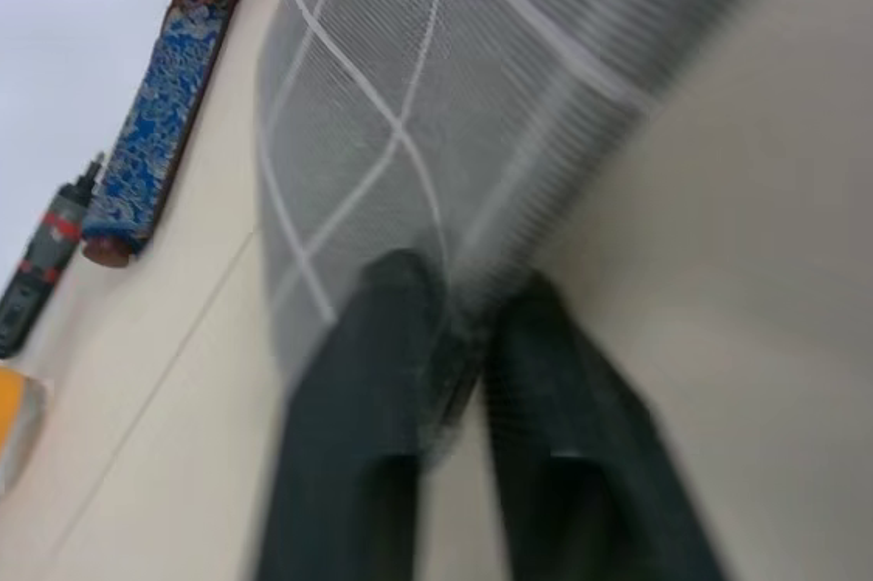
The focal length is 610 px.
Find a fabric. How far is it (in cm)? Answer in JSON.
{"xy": [134, 186], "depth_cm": 36.5}
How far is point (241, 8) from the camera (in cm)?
45.4
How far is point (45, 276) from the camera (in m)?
0.525
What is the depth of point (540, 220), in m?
0.071
